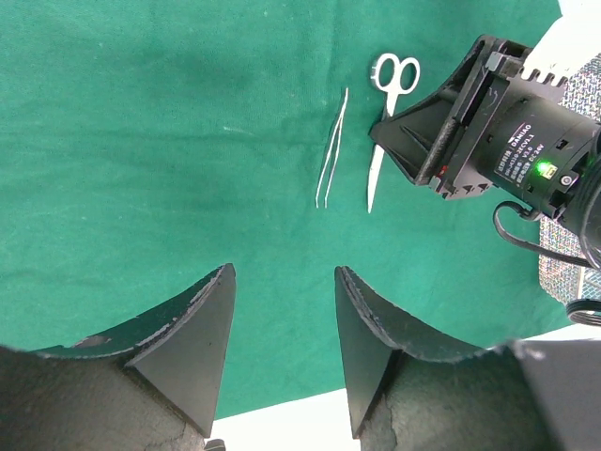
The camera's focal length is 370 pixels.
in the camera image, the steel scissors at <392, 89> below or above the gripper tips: above
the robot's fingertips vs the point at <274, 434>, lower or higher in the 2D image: higher
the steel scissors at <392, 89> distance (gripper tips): 8.9 inches
